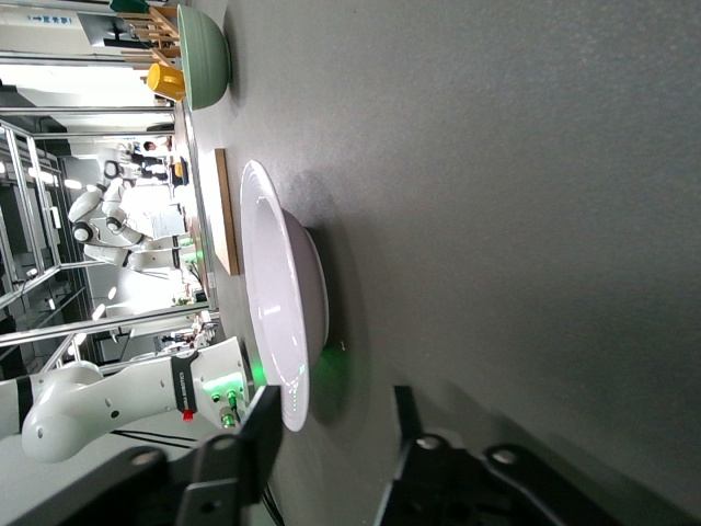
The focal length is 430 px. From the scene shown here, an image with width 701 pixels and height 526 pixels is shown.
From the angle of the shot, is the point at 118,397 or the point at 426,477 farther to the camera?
the point at 118,397

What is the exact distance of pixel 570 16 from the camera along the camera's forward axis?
105mm

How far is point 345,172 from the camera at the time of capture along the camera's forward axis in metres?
0.25

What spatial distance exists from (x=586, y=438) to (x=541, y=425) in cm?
1.6

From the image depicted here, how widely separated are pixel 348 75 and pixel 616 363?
18.8 cm

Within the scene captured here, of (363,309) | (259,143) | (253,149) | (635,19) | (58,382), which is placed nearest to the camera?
(635,19)

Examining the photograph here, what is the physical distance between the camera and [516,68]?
12.2 cm

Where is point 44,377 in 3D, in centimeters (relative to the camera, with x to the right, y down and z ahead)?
(-58.5, 21.3, 79.4)

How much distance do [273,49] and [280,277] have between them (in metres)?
0.20

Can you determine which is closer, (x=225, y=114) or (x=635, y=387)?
(x=635, y=387)

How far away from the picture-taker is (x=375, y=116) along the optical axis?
206mm

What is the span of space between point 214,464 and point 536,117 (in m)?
0.13

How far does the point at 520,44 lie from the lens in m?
0.12

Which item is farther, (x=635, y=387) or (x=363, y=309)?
(x=363, y=309)

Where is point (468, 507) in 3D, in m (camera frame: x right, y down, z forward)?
(0.028, 0.060, 0.104)

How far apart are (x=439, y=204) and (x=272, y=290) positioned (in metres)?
0.28

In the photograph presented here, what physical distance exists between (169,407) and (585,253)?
36.22 inches

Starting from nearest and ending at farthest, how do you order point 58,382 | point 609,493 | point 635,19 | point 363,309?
1. point 635,19
2. point 609,493
3. point 363,309
4. point 58,382

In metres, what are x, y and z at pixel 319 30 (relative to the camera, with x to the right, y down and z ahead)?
(-0.021, -0.144, 0.258)

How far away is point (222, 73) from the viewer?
1.859 ft

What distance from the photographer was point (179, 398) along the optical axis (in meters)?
0.86

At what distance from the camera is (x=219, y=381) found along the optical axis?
0.87m

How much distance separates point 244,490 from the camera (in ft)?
0.34
